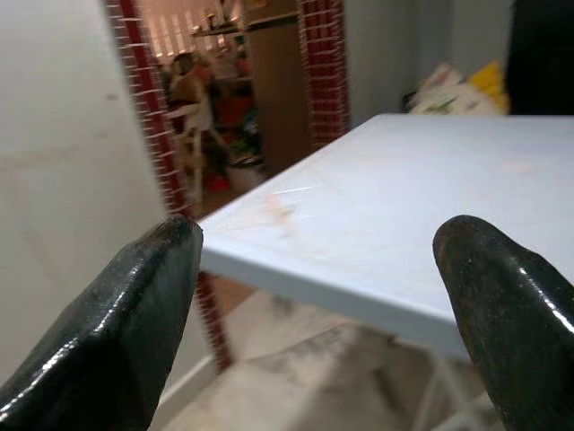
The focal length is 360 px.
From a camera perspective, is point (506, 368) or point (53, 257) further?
point (53, 257)

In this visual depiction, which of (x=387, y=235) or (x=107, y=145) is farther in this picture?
(x=107, y=145)

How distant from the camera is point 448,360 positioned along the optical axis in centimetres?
58.3

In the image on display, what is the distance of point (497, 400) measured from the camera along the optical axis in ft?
0.238

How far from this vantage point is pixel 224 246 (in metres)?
0.466

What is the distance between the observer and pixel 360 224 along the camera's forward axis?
1.543 ft

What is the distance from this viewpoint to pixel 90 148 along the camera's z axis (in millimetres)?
807

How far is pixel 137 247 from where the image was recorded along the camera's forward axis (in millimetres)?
76

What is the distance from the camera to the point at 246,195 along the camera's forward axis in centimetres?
62.3

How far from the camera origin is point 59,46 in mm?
756

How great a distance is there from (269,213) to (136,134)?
1.681ft

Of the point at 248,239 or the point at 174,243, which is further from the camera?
the point at 248,239

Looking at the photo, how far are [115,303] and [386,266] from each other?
1.137 ft

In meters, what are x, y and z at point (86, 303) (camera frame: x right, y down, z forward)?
(-0.034, 0.016, 0.062)

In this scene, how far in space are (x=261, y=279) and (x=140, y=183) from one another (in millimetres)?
592

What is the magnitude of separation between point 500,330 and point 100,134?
900 millimetres

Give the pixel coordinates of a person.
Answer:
(189, 84)

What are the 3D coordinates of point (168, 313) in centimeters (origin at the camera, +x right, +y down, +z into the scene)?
(-2.5, 2.2, 7.7)
